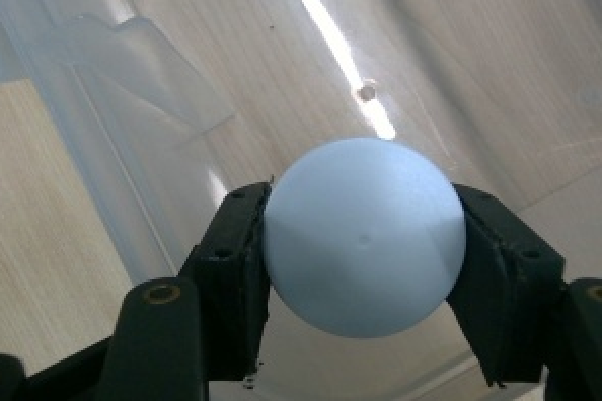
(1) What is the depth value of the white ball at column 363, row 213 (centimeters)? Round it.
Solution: 8 cm.
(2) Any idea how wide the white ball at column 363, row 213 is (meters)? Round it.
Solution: 0.04 m.
